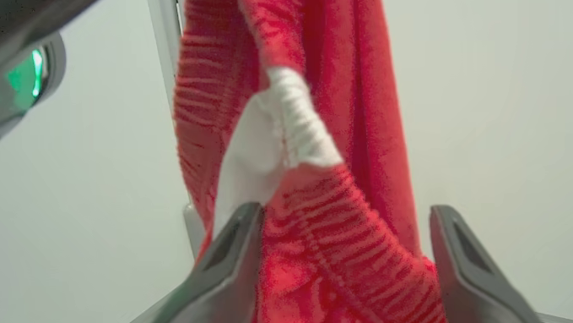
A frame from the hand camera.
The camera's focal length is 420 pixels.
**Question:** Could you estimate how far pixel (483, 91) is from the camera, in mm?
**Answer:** 643 millimeters

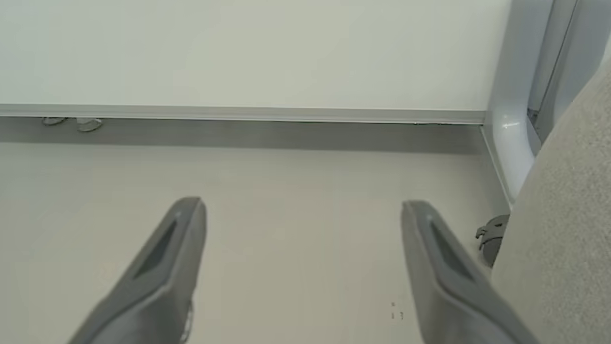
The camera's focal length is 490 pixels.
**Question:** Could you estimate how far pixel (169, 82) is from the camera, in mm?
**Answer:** 616 millimeters

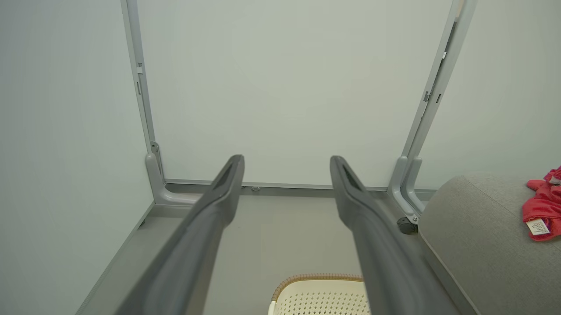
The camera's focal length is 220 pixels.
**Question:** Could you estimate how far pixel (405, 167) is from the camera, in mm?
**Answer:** 872 millimeters

